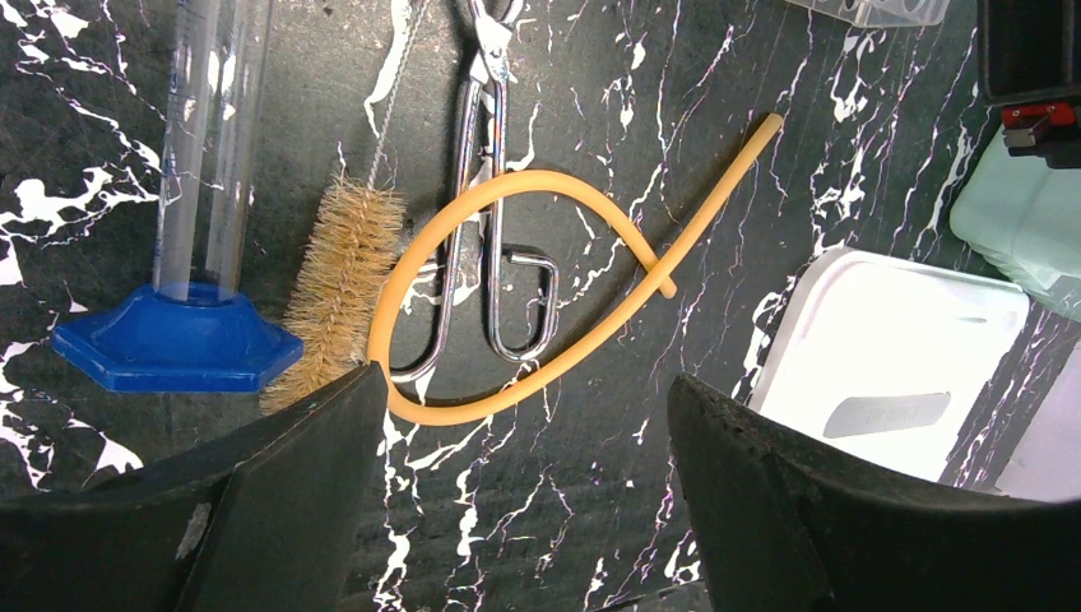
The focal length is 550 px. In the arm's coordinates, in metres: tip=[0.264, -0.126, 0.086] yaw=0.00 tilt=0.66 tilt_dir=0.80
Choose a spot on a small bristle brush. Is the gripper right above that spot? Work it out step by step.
Small bristle brush: pixel (351, 254)
Where the gripper would land: (437, 294)
Gap right in the picture ≈ -0.031 m
Gap up in the picture ≈ 0.024 m
Picture right, in the arm's axes = (cos(yaw), sin(yaw)) = (cos(0.00), sin(0.00)) = (1.000, 0.000)
Picture up, in the arm's axes = (-sin(yaw), cos(yaw)) = (0.000, 1.000)
Move = gap right × picture right + gap up × picture up = -0.031 × (1.000, 0.000) + 0.024 × (0.000, 1.000) = (-0.031, 0.024) m
Goal = tip + move = (0.264, -0.126) + (-0.031, 0.024) = (0.233, -0.102) m
Length of the move = √((-0.031)² + 0.024²) = 0.039 m
Lined up (within 0.02 m)? 0.039 ≥ 0.02, so no
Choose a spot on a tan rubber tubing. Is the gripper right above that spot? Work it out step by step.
Tan rubber tubing: pixel (527, 181)
Where the gripper would land: (437, 294)
Gap right in the picture ≈ 0.032 m
Gap up in the picture ≈ 0.040 m
Picture right, in the arm's axes = (cos(yaw), sin(yaw)) = (cos(0.00), sin(0.00)) = (1.000, 0.000)
Picture up, in the arm's axes = (-sin(yaw), cos(yaw)) = (0.000, 1.000)
Move = gap right × picture right + gap up × picture up = 0.032 × (1.000, 0.000) + 0.040 × (0.000, 1.000) = (0.032, 0.040) m
Goal = tip + move = (0.264, -0.126) + (0.032, 0.040) = (0.296, -0.086) m
Length of the move = √(0.032² + 0.040²) = 0.051 m
Lined up (within 0.02 m)? 0.051 ≥ 0.02, so no
